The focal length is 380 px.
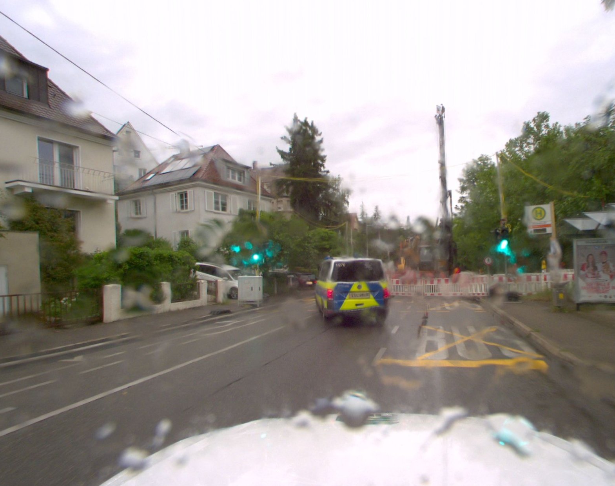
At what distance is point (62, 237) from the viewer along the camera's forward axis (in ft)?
56.7

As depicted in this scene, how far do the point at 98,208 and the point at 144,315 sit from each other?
879cm

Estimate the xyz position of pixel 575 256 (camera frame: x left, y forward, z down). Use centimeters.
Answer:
(-828, 1062, 41)

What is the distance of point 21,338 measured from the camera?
34.4 feet

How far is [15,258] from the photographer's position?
15.7 m

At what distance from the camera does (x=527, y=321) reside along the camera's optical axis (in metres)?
9.00

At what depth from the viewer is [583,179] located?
13527 millimetres

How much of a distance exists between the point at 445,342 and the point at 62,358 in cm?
762

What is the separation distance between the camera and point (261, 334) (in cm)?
951

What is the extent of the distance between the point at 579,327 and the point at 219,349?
25.8ft

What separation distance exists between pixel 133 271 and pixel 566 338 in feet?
44.4

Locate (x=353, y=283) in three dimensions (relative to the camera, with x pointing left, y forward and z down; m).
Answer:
(-1.29, 10.12, 1.10)

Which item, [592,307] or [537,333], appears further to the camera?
[592,307]

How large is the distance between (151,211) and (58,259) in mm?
17228

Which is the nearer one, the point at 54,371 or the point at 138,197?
the point at 54,371

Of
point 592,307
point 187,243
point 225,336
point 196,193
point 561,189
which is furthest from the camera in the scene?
point 196,193

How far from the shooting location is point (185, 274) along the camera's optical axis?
17.0 meters

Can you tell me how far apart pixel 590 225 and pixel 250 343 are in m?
9.58

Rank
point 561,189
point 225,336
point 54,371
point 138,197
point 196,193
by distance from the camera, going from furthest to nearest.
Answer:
point 138,197, point 196,193, point 561,189, point 225,336, point 54,371

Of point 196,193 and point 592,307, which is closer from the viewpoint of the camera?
point 592,307

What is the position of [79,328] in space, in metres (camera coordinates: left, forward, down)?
(6.49, 12.01, 2.49)

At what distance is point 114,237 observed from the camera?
2089 cm

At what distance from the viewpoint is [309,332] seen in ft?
32.0
